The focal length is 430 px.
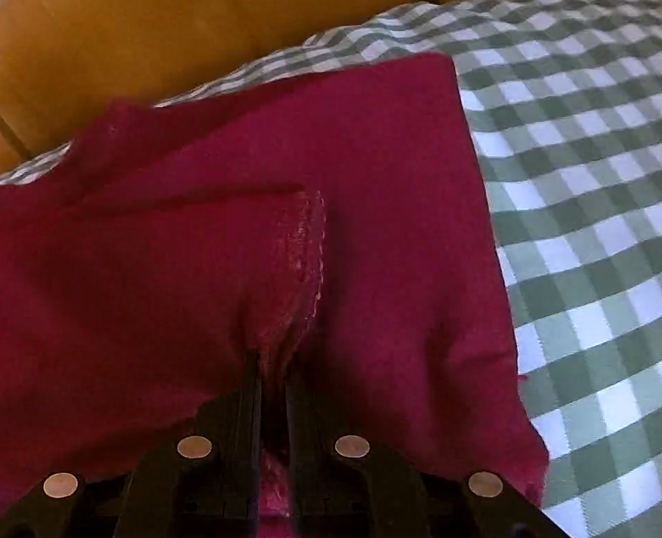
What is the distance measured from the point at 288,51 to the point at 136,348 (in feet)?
0.706

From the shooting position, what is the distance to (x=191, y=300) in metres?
0.134

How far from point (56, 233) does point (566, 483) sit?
0.211 m

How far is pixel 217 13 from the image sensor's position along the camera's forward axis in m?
0.280

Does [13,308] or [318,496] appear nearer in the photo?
[318,496]

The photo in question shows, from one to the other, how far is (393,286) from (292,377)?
0.040m

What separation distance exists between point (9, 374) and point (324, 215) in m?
0.137

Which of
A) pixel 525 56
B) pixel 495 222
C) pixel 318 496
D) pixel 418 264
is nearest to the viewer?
pixel 318 496

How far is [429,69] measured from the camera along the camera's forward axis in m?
0.162

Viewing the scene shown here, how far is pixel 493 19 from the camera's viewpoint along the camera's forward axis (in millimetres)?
225

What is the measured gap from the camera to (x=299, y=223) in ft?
0.440

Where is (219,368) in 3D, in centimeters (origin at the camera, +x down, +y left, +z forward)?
(3.0, 3.3, 12.3)

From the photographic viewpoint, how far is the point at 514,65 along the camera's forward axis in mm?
197

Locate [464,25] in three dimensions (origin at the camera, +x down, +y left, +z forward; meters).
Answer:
(-0.147, -0.087, 0.225)

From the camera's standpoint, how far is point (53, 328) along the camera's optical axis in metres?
0.138

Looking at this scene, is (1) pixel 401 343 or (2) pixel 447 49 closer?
(1) pixel 401 343

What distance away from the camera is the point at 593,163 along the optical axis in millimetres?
158

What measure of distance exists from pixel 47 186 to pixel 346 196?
0.172 meters

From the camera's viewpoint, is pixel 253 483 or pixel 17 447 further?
pixel 17 447

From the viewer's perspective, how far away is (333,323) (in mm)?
121

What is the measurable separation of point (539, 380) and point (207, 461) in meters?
0.101

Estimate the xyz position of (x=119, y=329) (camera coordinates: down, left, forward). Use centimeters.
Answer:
(2.1, 7.2, 13.4)

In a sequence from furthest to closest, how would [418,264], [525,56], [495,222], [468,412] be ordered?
1. [525,56]
2. [495,222]
3. [418,264]
4. [468,412]
